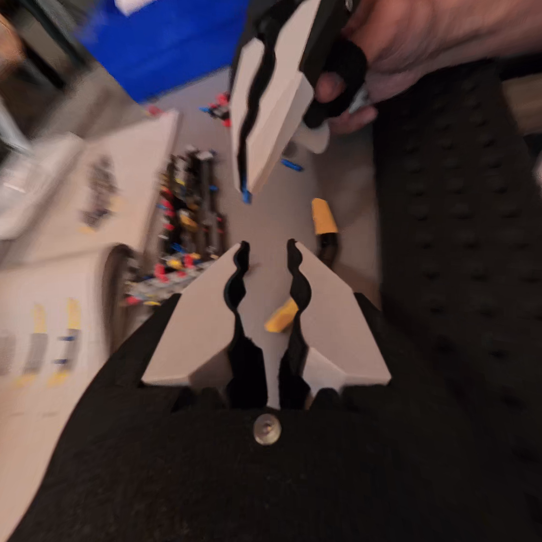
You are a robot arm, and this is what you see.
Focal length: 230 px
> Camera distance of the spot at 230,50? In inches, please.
14.1 inches
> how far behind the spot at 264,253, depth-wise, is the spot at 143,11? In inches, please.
3.9 inches
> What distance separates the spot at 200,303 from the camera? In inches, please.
3.5 inches
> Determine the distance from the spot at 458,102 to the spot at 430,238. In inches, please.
5.3 inches
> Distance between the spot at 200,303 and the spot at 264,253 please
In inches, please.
4.8 inches
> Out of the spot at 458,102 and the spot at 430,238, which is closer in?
The spot at 430,238
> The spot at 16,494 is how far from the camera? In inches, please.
6.8 inches
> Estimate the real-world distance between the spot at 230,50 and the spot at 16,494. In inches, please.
22.2 inches
